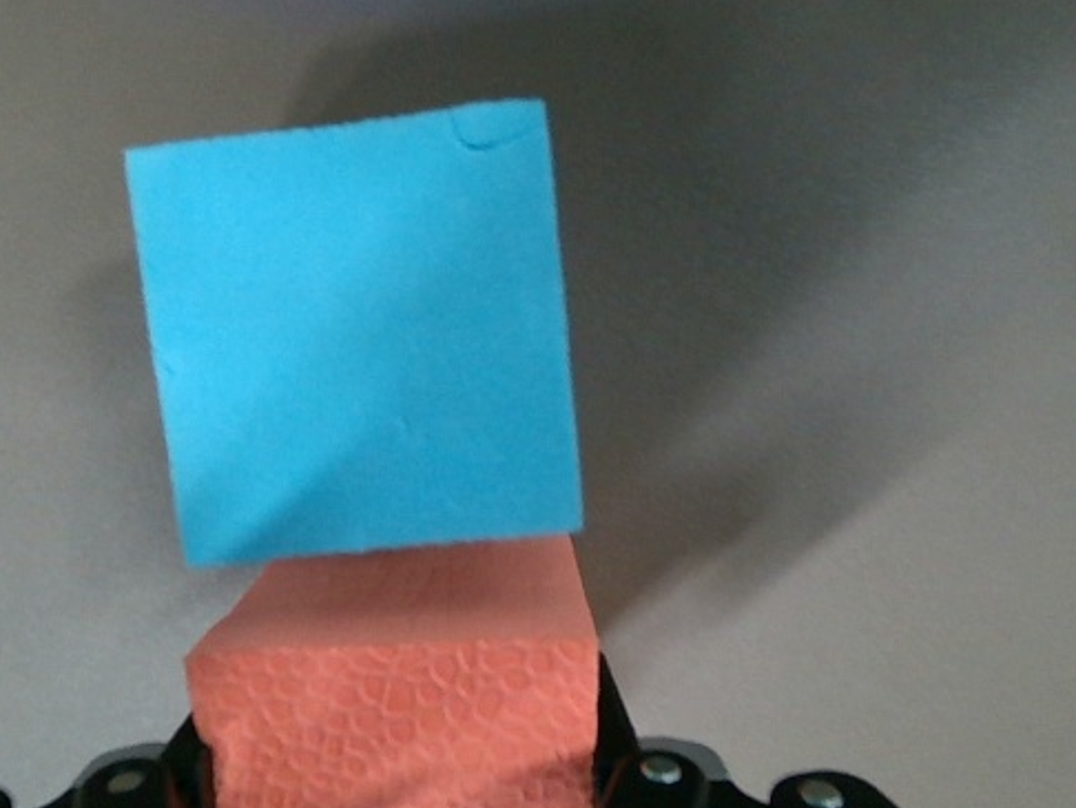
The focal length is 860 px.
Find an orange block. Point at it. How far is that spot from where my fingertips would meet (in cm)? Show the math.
Where the fingertips would meet: at (418, 696), depth ~ 16.4 cm
Orange block: at (392, 700), depth ~ 11.8 cm
Forward = object depth - fingertip depth = 11.8 - 16.4 = -4.6 cm
Right of the fingertips ~ 0.0 cm
Down from the fingertips ~ -1.6 cm
Total distance = sqrt(forward**2 + right**2 + down**2) = sqrt((-4.6)**2 + 0.0**2 + (-1.6)**2) = 4.9 cm
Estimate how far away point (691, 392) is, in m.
0.176
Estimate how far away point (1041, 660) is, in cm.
18.0
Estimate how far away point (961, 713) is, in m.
0.181
